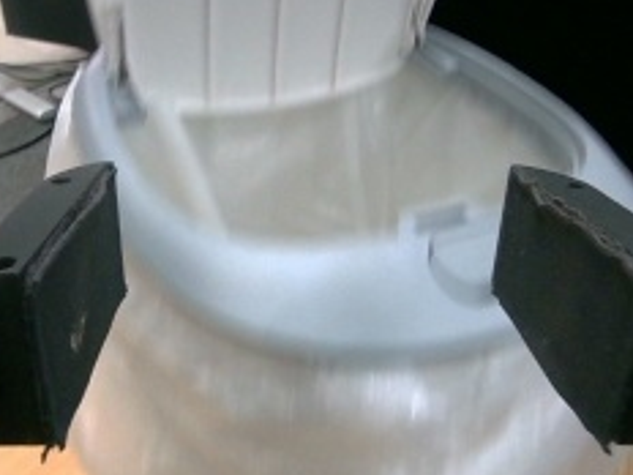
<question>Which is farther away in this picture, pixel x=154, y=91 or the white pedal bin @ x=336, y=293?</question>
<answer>Pixel x=154, y=91.</answer>
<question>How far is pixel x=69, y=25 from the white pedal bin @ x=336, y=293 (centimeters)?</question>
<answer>Approximately 187.7 cm.</answer>
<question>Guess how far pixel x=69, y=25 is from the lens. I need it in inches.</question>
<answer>Approximately 68.4 in.</answer>
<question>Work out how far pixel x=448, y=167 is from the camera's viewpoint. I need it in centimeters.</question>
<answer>Approximately 29.3 cm.</answer>
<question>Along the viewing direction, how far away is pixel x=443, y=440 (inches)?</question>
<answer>Approximately 6.4 in.</answer>
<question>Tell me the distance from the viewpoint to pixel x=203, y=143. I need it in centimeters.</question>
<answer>Approximately 26.9 cm.</answer>
